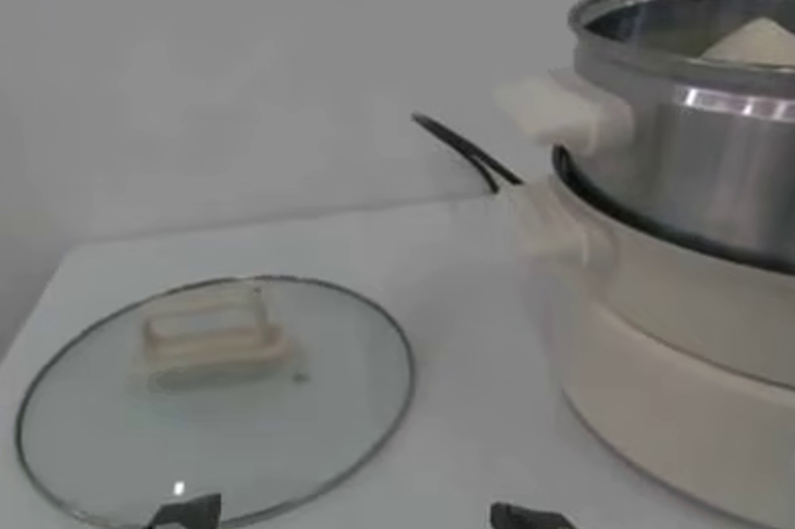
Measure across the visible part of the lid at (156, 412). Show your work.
Actual size ≈ 26.6 cm
Edges: (17, 434), (413, 373)
Size in the image = sqrt((413 - 17)^2 + (434 - 373)^2) = 401 px
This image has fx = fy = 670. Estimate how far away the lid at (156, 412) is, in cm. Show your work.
Distance = focal length * actual size / size in the image = 670 * 26.6 / 401 = 44.4 cm
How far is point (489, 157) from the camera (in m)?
0.64
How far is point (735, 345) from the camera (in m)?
0.28
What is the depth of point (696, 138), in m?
0.26
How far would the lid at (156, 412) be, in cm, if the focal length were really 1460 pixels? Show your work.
Distance = focal length * actual size / size in the image = 1460 * 26.6 / 401 = 96.8 cm
